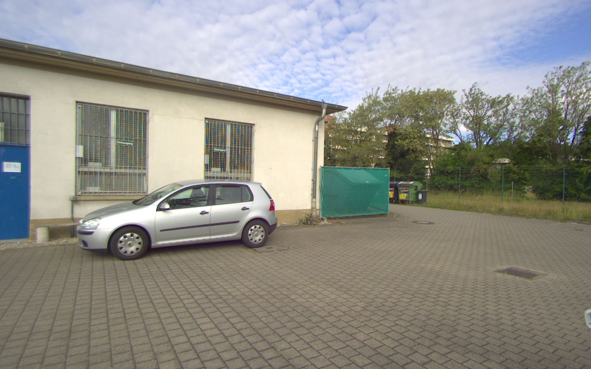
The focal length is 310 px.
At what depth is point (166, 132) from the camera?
8767mm

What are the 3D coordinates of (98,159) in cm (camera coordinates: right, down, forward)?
(-504, -62, 801)

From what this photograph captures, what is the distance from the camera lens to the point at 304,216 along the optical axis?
10.7 metres

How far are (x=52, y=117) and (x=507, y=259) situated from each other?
1075cm

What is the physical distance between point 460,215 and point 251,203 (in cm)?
1061

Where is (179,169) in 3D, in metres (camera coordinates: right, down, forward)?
(-3.31, -0.41, 8.96)

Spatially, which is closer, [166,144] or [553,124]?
[166,144]

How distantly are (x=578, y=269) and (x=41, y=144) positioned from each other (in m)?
11.7

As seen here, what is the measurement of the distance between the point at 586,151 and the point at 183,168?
101 ft

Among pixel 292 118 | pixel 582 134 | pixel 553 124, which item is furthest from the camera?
pixel 553 124

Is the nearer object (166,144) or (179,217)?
(179,217)

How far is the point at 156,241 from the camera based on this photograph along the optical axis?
20.0ft

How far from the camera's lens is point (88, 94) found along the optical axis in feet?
25.5

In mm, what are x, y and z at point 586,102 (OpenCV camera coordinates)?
(23681, -6424, 25594)

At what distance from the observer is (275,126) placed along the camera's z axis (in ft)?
34.8

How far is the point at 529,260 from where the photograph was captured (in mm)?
6722

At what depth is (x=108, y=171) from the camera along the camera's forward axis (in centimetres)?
819

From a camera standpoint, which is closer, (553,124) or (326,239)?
(326,239)

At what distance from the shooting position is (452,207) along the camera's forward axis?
16.8 m

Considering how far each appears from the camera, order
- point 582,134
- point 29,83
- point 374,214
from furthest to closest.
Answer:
1. point 582,134
2. point 374,214
3. point 29,83

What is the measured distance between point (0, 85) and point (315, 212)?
9.14m

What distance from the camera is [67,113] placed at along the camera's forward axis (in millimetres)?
7550

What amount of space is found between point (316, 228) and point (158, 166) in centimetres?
489
